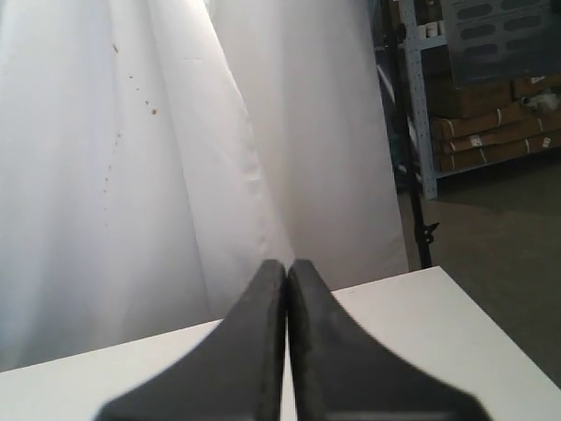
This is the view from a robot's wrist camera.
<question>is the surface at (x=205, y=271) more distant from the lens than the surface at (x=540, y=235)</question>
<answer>no</answer>
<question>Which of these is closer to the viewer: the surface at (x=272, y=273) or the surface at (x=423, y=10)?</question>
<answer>surface at (x=272, y=273)</answer>
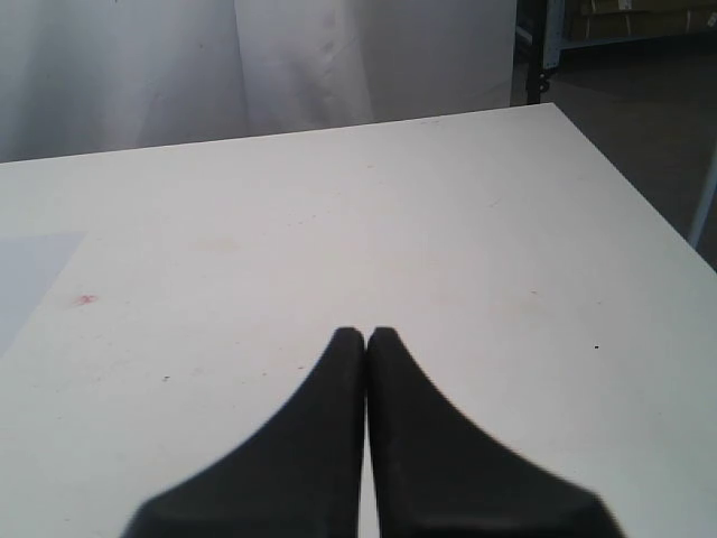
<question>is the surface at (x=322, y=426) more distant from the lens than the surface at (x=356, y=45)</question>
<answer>no</answer>
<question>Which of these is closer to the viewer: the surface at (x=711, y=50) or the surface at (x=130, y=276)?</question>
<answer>surface at (x=130, y=276)</answer>
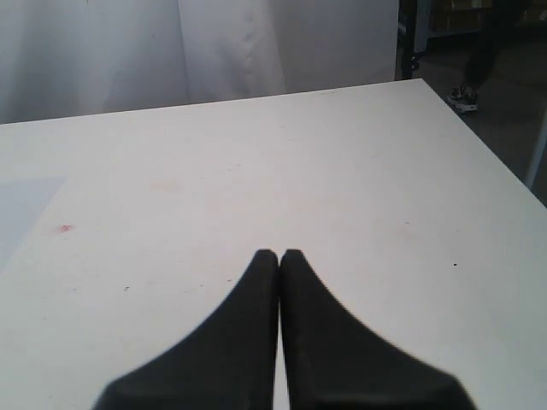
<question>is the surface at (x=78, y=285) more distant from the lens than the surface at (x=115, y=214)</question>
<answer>no</answer>
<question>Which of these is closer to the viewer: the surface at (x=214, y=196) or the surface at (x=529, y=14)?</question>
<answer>surface at (x=214, y=196)</answer>
